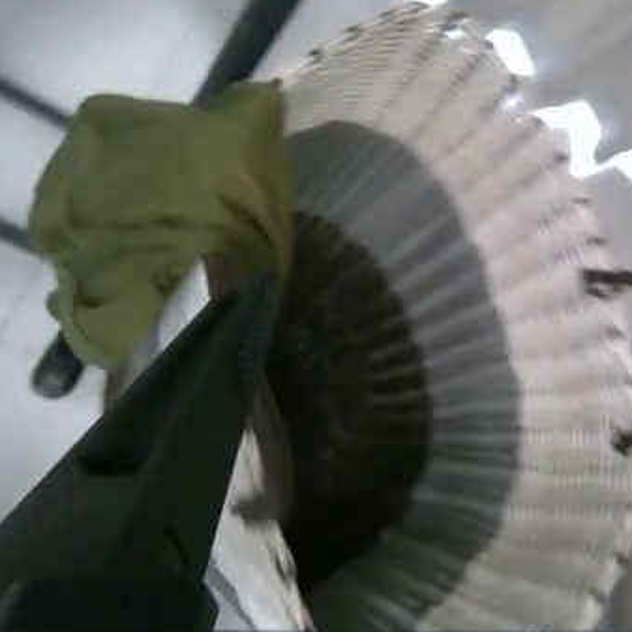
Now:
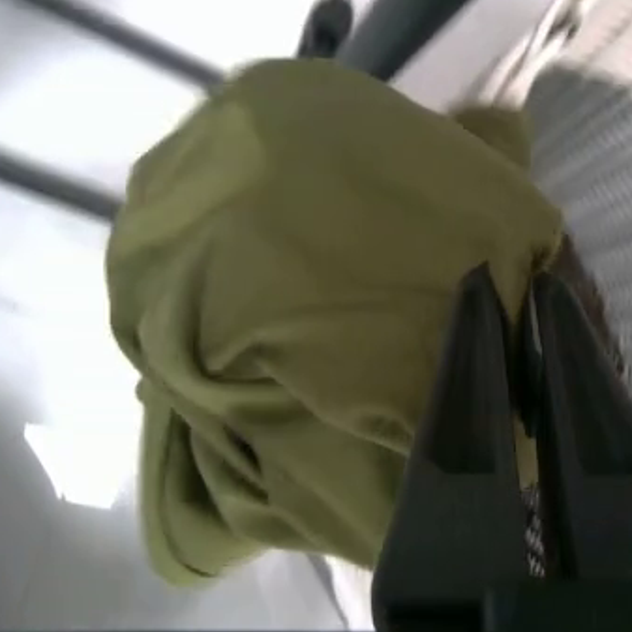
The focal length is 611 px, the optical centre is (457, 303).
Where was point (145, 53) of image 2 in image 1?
[52, 115]
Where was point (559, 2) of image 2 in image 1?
[315, 46]
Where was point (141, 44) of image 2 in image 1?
[50, 108]
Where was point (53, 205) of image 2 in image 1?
out of view
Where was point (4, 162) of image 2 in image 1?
out of view
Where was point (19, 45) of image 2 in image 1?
out of view
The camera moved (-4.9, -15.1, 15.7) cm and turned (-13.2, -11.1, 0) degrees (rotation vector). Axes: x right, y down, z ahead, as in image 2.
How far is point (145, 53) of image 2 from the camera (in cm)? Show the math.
Match in image 1: (52, 115)
Lens distortion: small
Without the rotation = (52, 115) rotated by (13.2, 11.1, 0) degrees = (175, -24)
Parallax in y = -24 − 53 = -77 px
Pixels from centre = -24 − 303 = -327 px
Depth = (focal length × move down − pixels from centre × move ahead) / parallax = (611 × (-15.1) − (-327) × 15.7) / (-77) = (-9226.1 − (-5133.9)) / (-77) = -4092.2 / (-77) = 53.1 cm
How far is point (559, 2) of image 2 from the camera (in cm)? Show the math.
Match in image 1: (315, 46)
Lens distortion: small
Without the rotation = (315, 46) rotated by (13.2, 11.1, 0) degrees = (426, -131)
Parallax in x = 426 − 559 = -133 px
Pixels from centre = 426 − 457 = -31 px
Depth = (focal length × move right − pixels from centre × move ahead) / parallax = (611 × (-4.9) − (-31) × 15.7) / (-133) = (-2993.9 − (-486.7)) / (-133) = -2507.2 / (-133) = 18.9 cm
